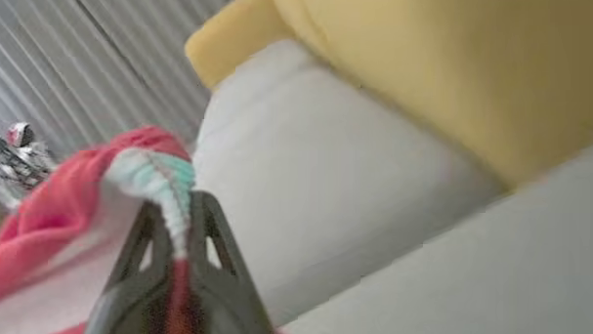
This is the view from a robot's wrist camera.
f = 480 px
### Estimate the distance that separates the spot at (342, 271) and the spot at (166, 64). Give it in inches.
112.2 in

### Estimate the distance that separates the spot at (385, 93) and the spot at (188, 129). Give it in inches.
96.6 in

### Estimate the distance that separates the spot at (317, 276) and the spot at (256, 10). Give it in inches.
78.4 in

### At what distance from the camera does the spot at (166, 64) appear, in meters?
3.217 m

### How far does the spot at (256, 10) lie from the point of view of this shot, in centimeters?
241.2 cm

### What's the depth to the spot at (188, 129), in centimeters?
333.8 cm

